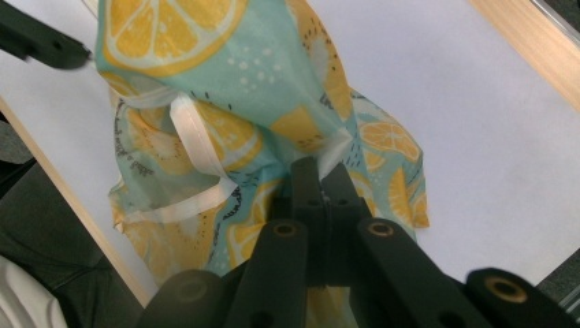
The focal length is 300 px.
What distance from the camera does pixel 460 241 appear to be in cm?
32.2

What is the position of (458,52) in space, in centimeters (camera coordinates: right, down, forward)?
(19.3, -12.7, 33.7)

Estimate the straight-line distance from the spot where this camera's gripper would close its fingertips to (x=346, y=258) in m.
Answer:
0.04

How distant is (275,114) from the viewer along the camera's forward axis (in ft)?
0.30

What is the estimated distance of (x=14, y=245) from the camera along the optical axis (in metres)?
0.45

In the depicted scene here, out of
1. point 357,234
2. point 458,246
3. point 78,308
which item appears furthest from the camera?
point 78,308

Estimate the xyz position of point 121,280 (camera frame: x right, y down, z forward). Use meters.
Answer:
(-0.282, 0.197, 0.495)

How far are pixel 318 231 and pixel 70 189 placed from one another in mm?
386

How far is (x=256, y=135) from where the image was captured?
97mm

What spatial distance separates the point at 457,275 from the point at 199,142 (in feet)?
1.10

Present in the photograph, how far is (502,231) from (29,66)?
0.59 meters

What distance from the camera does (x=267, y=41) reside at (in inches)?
3.34

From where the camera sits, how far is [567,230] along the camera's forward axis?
1.036ft

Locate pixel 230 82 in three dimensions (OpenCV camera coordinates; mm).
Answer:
(-17, -23, 85)

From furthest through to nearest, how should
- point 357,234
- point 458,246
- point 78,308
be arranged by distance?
point 78,308 > point 458,246 > point 357,234

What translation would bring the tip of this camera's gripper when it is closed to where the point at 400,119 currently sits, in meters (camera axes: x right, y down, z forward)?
(0.116, -0.056, 0.223)

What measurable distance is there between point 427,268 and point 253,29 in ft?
0.24

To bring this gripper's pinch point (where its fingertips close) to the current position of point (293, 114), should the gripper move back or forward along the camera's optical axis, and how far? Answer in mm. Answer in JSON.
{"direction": "back", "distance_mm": 19}

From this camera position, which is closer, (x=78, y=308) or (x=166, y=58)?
(x=166, y=58)

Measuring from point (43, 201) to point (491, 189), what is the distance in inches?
24.38

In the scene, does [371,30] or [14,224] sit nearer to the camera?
[371,30]

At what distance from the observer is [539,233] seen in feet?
1.04

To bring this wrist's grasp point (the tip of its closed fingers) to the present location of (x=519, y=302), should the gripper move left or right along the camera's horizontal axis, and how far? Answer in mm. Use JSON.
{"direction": "right", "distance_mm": 31}

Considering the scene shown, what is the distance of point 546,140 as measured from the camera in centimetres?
32.4

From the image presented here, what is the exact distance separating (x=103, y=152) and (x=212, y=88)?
334 mm

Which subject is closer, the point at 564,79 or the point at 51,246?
the point at 564,79

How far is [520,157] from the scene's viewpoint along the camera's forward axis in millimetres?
324
